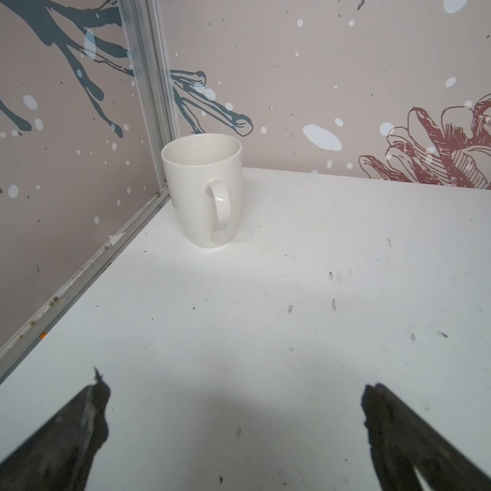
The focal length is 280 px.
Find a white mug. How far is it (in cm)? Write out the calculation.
Pixel: (202, 191)
Endpoints: (171, 198), (243, 182)
Apparent size = √((243 − 171)² + (198 − 182)²) = 74 px
Real size ≈ 7.5 cm
Distance from the camera = focal length × real size / apparent size = 280 × 7.5 / 74 = 28.4 cm
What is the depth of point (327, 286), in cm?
26.7
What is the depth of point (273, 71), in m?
0.411
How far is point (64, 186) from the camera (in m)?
0.339
